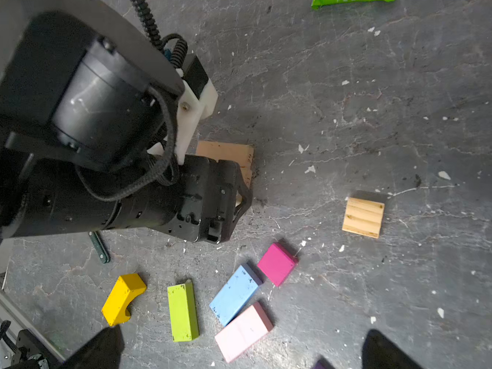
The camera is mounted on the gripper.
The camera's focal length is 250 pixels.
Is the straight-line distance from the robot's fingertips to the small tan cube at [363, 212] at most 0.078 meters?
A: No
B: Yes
A

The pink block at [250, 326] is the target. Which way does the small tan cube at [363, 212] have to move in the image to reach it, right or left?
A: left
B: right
A

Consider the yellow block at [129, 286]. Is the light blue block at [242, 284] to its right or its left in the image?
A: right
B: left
A

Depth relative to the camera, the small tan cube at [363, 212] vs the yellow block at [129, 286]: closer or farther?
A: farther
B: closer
B

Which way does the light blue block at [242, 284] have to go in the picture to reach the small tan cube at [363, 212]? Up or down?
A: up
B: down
A

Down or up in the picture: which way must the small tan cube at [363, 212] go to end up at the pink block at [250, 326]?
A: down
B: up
A

